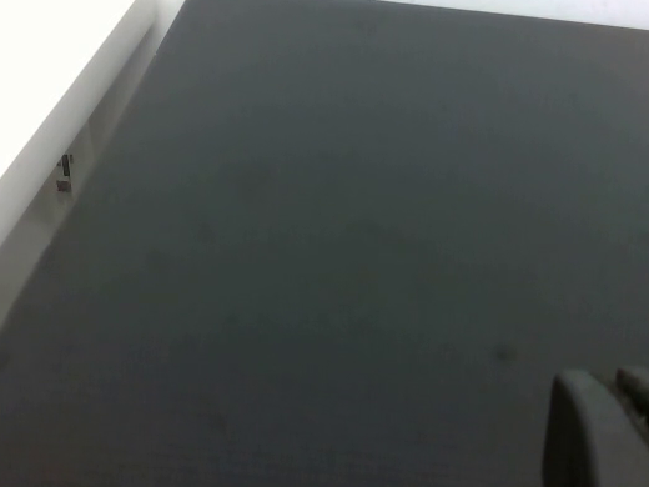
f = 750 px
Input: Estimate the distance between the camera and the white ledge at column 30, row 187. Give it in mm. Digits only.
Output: 414
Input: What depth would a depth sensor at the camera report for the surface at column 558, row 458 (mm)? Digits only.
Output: 84
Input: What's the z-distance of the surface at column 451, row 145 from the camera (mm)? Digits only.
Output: 439
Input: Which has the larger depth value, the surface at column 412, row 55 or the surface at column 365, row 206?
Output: surface at column 412, row 55
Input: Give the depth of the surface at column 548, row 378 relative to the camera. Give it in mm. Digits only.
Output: 314
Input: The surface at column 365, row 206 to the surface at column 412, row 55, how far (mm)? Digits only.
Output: 174
